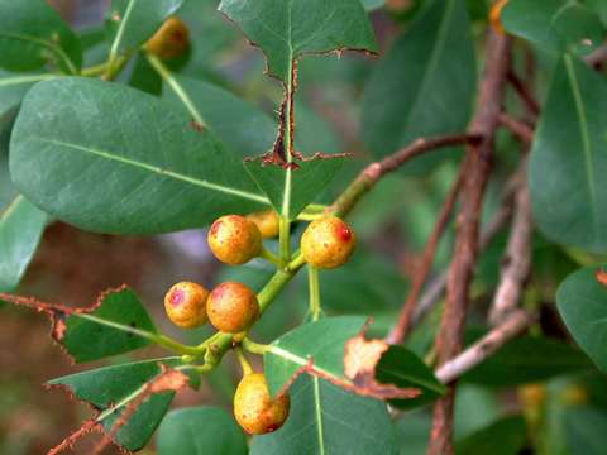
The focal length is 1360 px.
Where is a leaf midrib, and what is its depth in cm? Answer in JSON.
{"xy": [156, 169], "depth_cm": 24.5}
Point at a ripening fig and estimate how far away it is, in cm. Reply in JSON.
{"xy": [258, 406], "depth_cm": 21.7}
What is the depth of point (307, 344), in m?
0.223
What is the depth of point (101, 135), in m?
0.241
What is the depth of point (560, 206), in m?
0.295
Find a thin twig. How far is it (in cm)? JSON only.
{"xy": [426, 262], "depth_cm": 33.4}
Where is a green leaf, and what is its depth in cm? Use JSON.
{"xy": [122, 161], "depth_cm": 24.3}
